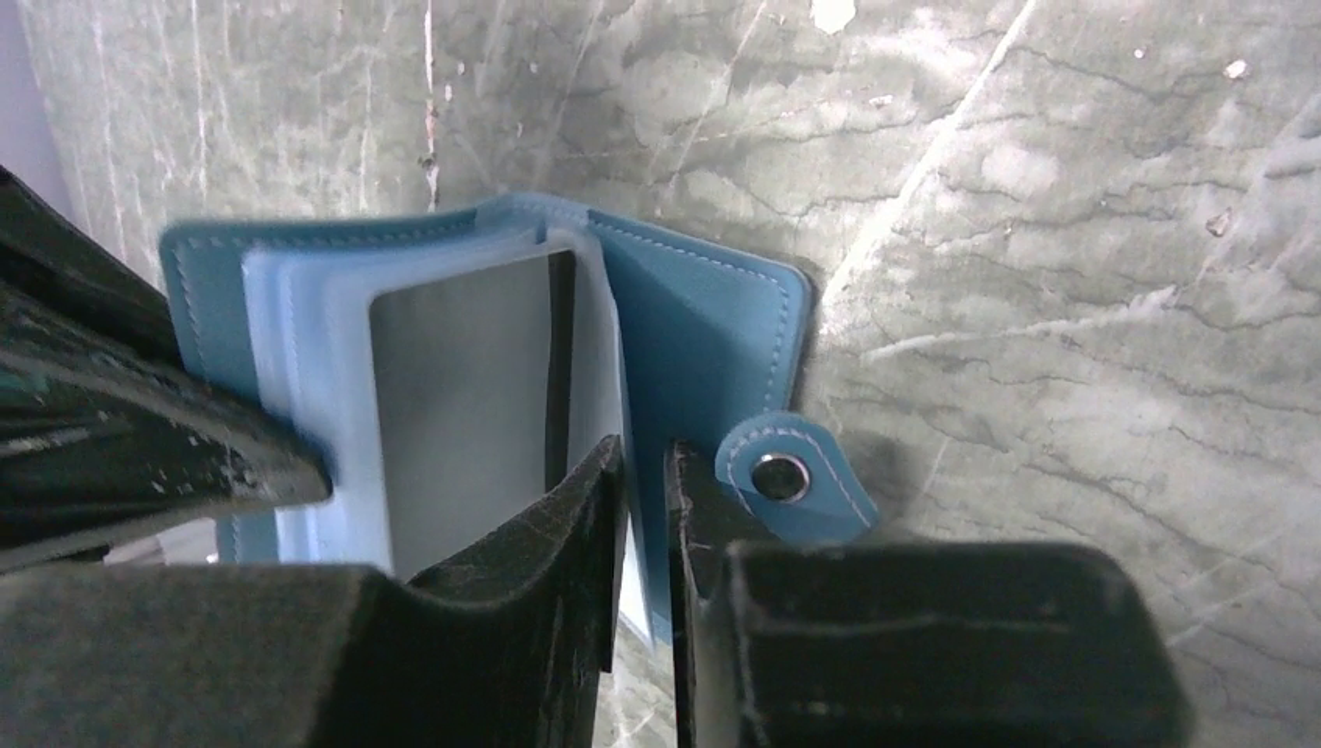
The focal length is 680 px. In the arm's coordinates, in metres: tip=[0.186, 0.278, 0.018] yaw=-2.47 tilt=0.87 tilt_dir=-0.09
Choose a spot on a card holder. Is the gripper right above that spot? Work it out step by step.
Card holder: at (690, 310)
Going straight down, the gripper lands at: (681, 439)
Gap right in the picture ≈ 0.008 m
Gap up in the picture ≈ 0.032 m
Picture right, in the arm's axes = (cos(yaw), sin(yaw)) = (cos(-2.47), sin(-2.47)) = (-0.783, -0.622)
Picture up, in the arm's axes = (-sin(yaw), cos(yaw)) = (0.622, -0.783)
Move = gap right × picture right + gap up × picture up = 0.008 × (-0.783, -0.622) + 0.032 × (0.622, -0.783) = (0.014, -0.030) m
Target = tip + move = (0.186, 0.278) + (0.014, -0.030) = (0.200, 0.248) m
Distance to move = √(0.014² + (-0.030)²) = 0.033 m
Lined up (within 0.02 m)? 0.033 ≥ 0.02, so no
